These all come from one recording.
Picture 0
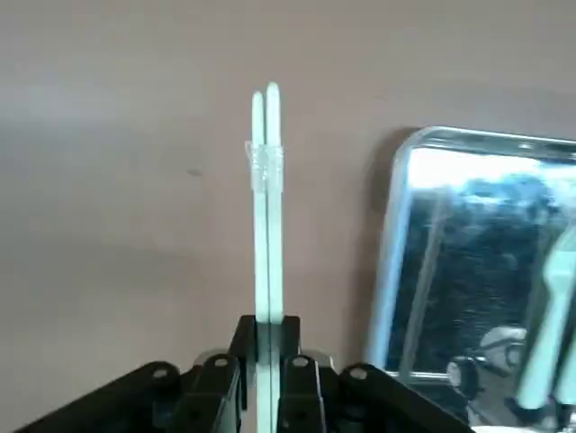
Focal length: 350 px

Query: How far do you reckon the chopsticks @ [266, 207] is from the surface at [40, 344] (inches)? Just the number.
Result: 9.2
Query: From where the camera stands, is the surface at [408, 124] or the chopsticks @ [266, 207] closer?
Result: chopsticks @ [266, 207]
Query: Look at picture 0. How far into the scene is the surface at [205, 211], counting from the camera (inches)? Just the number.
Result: 9.9
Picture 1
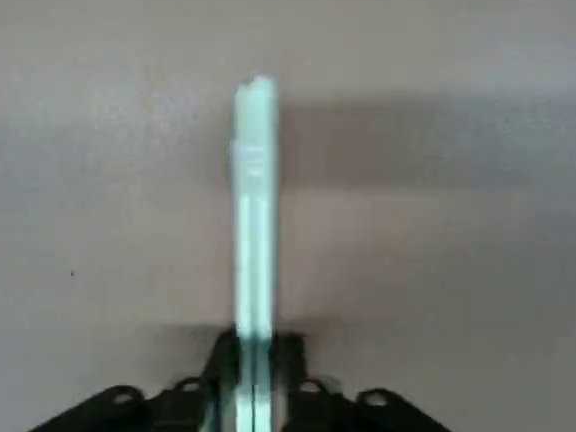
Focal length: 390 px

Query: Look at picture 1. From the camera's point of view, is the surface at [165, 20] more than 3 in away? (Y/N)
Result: Y
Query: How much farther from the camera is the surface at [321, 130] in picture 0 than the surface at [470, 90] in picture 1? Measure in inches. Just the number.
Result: 4.4
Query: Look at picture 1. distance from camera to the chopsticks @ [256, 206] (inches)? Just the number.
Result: 5.5
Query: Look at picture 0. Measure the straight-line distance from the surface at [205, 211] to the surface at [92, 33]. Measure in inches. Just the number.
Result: 5.3
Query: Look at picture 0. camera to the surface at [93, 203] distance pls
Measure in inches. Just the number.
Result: 9.7
